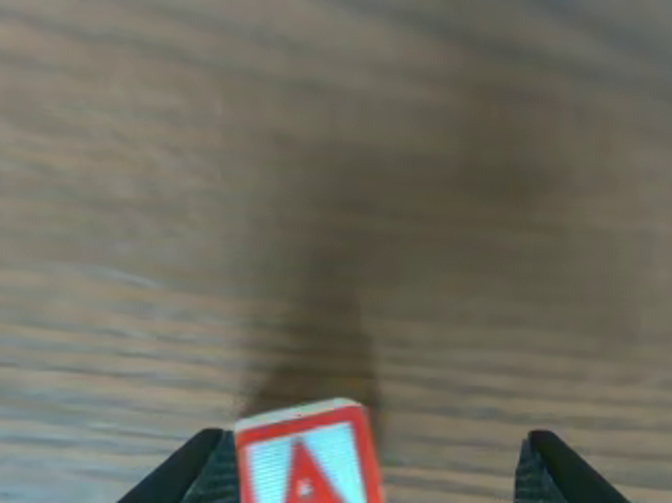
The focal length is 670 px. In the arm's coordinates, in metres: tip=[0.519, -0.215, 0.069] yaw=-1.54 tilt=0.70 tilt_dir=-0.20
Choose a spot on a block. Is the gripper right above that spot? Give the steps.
Block: pixel (308, 489)
Going straight down, the gripper lands at: (328, 437)
Error right in the image ≈ -0.003 m
Error up in the image ≈ -0.010 m
Image right, in the arm's axes = (cos(yaw), sin(yaw)) = (cos(-1.54), sin(-1.54)) = (0.031, -1.000)
Image up, in the arm's axes = (-sin(yaw), cos(yaw)) = (1.000, 0.031)
Move = error right * image right + error up * image up = -0.003 * (0.031, -1.000) + (-0.010) * (1.000, 0.031) = (-0.010, 0.003) m
New position = tip + move = (0.519, -0.215) + (-0.010, 0.003) = (0.509, -0.212) m
Length of the move = sqrt((-0.010)^2 + 0.003^2) = 0.010 m
Lined up (within 0.02 m)? 0.010 < 0.02, so yes
